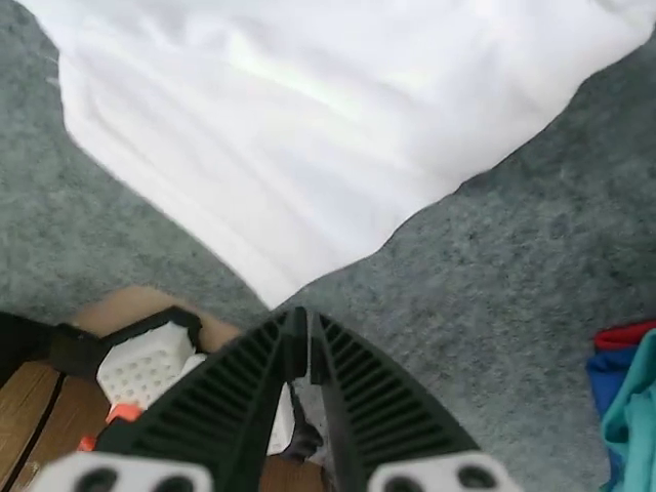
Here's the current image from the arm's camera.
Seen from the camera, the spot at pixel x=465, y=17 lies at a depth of 13.3 centimeters.
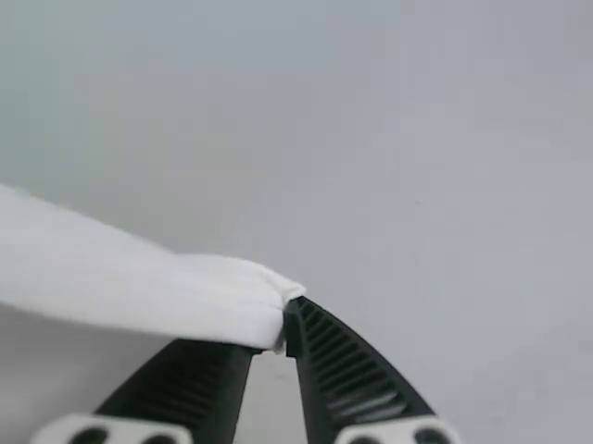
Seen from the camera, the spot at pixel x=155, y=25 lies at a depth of 30.2 centimeters.
